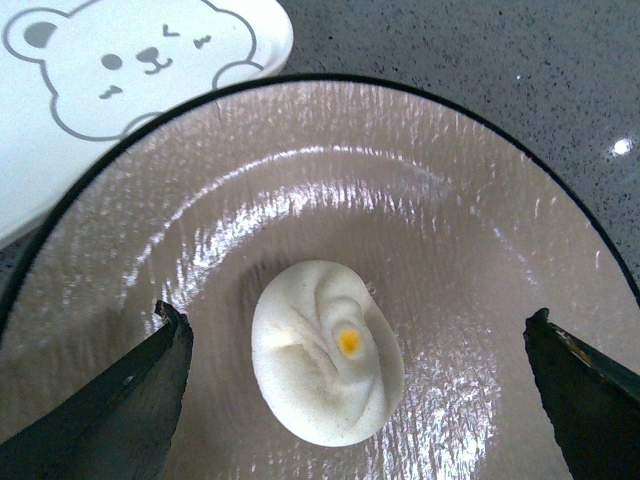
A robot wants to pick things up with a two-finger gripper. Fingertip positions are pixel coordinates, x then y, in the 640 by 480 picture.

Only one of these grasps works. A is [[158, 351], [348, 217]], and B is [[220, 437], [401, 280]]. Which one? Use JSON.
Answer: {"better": "B", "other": "slips"}

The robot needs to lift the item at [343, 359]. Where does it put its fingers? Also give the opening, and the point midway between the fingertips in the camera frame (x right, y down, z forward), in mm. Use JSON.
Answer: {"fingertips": [[276, 240], [369, 472]], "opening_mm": 82, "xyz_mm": [0, 35, 136]}

